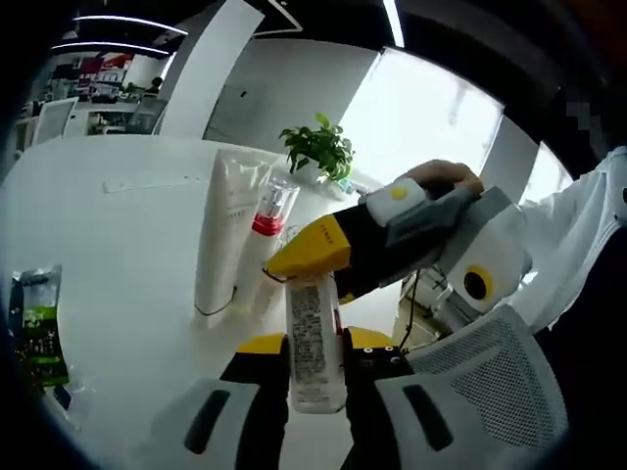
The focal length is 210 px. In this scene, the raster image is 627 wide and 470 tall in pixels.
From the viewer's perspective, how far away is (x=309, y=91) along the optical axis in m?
2.36

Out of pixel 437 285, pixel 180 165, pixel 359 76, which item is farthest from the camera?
pixel 359 76

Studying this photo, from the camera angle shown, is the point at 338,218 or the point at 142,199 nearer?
the point at 338,218

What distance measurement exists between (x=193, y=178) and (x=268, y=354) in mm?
555

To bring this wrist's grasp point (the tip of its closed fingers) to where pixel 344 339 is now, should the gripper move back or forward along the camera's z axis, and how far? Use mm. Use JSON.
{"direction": "back", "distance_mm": 26}

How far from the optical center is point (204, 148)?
79.7cm

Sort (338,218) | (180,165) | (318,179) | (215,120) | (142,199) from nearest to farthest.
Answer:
(338,218)
(142,199)
(180,165)
(318,179)
(215,120)

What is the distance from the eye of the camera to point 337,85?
87.46 inches

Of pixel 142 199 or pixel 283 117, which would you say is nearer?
pixel 142 199

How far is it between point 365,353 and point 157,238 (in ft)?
1.06

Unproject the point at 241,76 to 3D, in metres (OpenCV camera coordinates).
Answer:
(-1.317, -2.761, 2.637)

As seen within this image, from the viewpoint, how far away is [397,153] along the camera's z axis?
7.318ft

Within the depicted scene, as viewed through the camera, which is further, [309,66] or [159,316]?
[309,66]

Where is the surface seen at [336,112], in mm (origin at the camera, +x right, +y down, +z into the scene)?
(248, -1588, 2319)

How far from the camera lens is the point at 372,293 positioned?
41.3 centimetres

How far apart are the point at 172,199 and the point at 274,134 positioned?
106.74 inches

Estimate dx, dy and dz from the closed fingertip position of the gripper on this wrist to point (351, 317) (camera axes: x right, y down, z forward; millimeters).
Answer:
(58, 84, 193)

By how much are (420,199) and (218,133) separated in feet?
12.51

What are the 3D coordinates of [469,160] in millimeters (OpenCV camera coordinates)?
(1845, -913, 1878)

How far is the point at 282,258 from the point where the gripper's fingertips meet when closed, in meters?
0.04

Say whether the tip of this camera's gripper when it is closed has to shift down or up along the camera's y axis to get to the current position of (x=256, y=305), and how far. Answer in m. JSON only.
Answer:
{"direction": "down", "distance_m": 0.031}

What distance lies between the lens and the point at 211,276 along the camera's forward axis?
0.502ft

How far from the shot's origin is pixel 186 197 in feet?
1.28

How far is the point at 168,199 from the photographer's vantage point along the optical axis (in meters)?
0.35

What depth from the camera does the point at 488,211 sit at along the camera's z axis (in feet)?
0.30

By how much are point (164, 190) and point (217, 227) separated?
1.232ft
